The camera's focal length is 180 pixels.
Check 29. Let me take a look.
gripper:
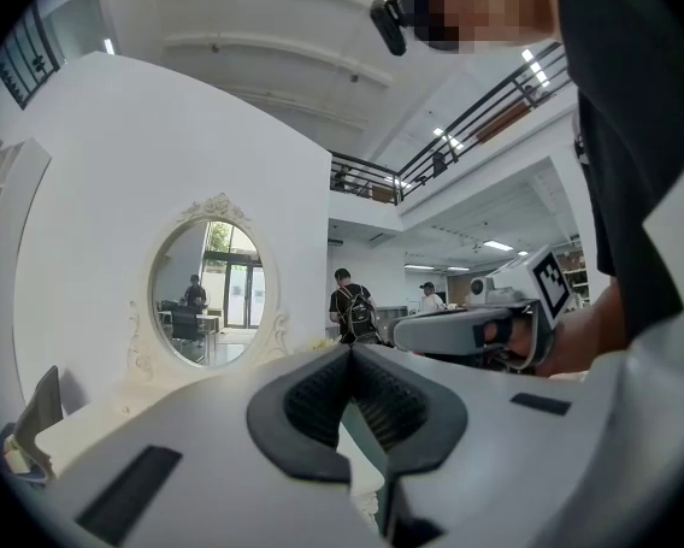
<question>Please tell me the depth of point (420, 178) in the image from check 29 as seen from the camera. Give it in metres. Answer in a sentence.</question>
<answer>Seen from the camera, point (420, 178) in the image from check 29 lies at a depth of 2.91 meters.</answer>
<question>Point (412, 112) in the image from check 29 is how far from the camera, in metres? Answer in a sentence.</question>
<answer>The z-distance from the camera to point (412, 112) in the image from check 29 is 2.54 meters.</answer>
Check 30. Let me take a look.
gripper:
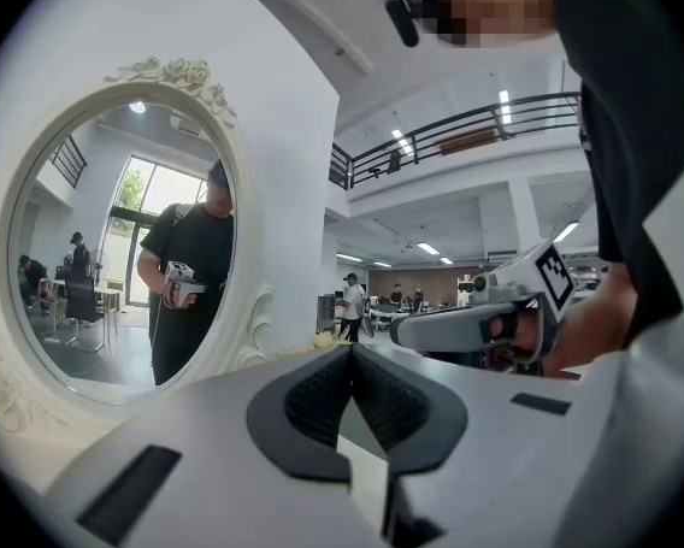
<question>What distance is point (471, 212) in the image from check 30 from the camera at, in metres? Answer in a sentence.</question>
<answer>The distance between the lens and point (471, 212) in the image from check 30 is 2.59 meters.</answer>
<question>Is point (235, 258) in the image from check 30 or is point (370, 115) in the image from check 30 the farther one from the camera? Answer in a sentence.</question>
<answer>Of point (235, 258) in the image from check 30 and point (370, 115) in the image from check 30, the more remote from the camera is point (370, 115) in the image from check 30.</answer>
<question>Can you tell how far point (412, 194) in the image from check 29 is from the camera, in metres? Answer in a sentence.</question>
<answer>From where the picture was taken, point (412, 194) in the image from check 29 is about 2.74 meters away.</answer>
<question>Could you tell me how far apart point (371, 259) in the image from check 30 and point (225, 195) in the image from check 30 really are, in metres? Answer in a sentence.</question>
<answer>Taking depth into account, point (371, 259) in the image from check 30 and point (225, 195) in the image from check 30 are 4.79 meters apart.</answer>
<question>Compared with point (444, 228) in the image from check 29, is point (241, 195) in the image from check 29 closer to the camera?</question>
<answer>Yes.</answer>
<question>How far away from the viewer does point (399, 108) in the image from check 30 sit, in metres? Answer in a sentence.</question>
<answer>From where the picture was taken, point (399, 108) in the image from check 30 is about 2.73 meters away.</answer>
